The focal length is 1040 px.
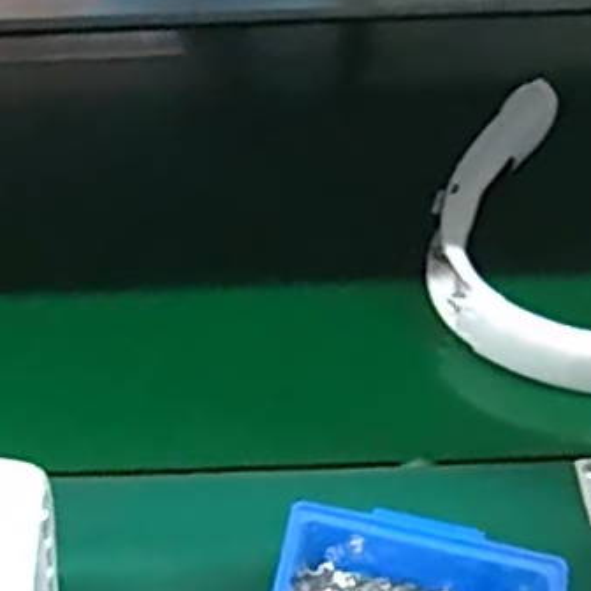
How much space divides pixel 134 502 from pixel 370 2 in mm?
527

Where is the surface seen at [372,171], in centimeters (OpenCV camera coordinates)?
(10.3, -17.1, 151.8)

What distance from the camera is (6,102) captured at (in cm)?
143.8

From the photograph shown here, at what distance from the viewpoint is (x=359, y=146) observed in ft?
4.971

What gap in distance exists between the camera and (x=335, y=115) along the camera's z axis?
1.510 metres

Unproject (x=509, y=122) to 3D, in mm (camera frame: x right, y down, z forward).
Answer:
(133, -108, 704)

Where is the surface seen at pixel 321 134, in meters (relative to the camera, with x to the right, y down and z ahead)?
(0.032, -0.223, 1.514)

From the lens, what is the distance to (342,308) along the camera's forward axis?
26.08 inches

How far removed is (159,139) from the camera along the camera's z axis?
1.508m

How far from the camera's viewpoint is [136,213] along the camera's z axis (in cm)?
154.1

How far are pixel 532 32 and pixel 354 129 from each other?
253mm

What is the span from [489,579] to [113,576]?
18.1cm

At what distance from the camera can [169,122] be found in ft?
4.917

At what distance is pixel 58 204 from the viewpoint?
4.981 ft

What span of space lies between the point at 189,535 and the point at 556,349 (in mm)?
239

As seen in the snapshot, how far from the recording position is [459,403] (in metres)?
0.660

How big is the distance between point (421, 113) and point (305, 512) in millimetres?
1097
